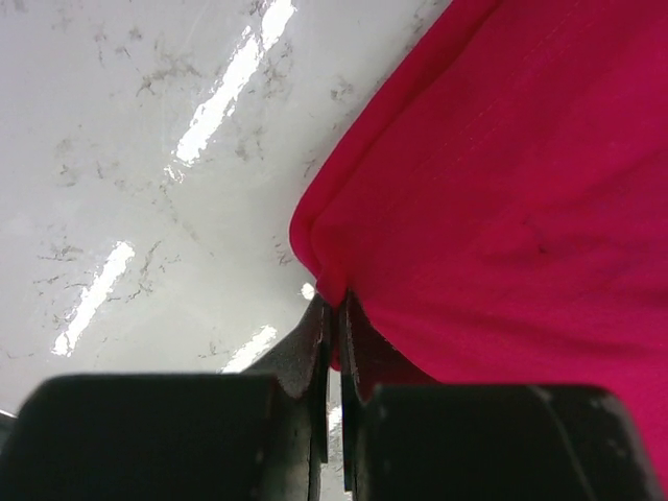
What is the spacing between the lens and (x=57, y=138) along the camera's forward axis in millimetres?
124

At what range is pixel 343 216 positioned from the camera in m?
0.135

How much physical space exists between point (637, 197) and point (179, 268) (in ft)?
0.514

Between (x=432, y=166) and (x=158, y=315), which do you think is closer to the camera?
(x=432, y=166)

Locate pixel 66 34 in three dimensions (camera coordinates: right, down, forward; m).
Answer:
(-0.074, -0.059, 0.110)

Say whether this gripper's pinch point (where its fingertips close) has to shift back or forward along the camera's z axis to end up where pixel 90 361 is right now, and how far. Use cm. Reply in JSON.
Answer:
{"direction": "forward", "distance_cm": 2.0}

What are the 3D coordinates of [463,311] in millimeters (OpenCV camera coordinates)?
(46, 22, 151)

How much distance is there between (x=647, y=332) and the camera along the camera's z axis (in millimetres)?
157

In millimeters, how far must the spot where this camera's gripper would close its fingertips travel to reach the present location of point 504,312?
63

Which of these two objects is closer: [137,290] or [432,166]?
[432,166]

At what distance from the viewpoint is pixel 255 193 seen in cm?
13.2

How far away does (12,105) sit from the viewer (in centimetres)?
11.9

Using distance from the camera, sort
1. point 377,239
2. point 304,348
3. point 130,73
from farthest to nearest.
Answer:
point 377,239, point 130,73, point 304,348

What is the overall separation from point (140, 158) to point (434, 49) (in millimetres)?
93

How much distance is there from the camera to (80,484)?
0.098 feet

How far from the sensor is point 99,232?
0.458 ft

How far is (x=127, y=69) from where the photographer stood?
11.4 cm

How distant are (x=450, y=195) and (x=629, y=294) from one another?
81 millimetres

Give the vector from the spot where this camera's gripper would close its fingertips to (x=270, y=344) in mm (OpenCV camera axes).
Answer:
(-26, 19, 14)

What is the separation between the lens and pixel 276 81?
0.115 metres

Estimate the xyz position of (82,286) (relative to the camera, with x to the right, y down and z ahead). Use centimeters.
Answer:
(-9.6, 1.3, 15.1)

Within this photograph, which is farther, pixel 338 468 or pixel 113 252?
pixel 113 252

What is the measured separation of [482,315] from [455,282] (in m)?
0.019

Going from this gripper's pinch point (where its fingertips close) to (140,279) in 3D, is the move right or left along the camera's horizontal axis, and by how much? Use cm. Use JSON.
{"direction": "left", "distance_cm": 7.1}

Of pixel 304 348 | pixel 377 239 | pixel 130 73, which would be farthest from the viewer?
pixel 377 239

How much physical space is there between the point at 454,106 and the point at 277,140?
53 millimetres

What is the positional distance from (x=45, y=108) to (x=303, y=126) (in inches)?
3.01
